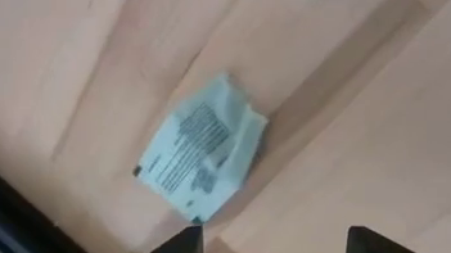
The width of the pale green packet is 3.5 cm.
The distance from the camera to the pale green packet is 14.5 cm.
